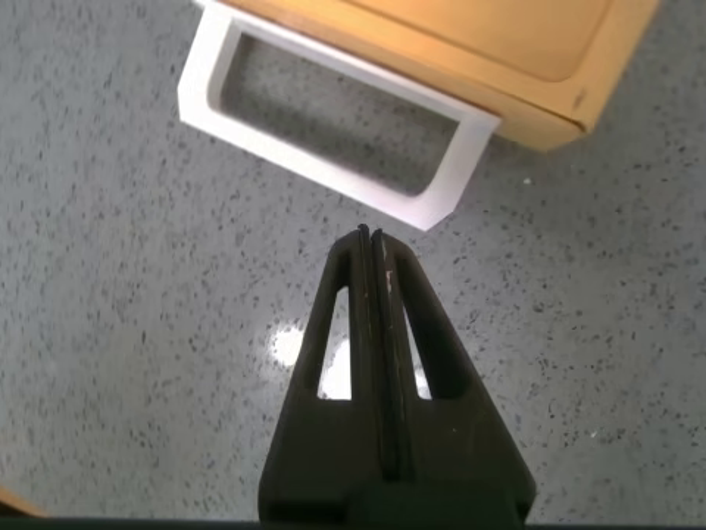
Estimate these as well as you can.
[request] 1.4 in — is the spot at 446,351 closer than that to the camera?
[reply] no
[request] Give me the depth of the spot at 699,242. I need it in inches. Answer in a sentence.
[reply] By my estimate, the spot at 699,242 is 9.6 in from the camera.
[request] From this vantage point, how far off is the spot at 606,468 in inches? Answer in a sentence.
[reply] The distance from the camera to the spot at 606,468 is 10.3 in.
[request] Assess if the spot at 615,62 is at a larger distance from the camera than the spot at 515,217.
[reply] no
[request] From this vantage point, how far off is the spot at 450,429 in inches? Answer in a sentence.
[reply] The range from the camera to the spot at 450,429 is 2.9 in.
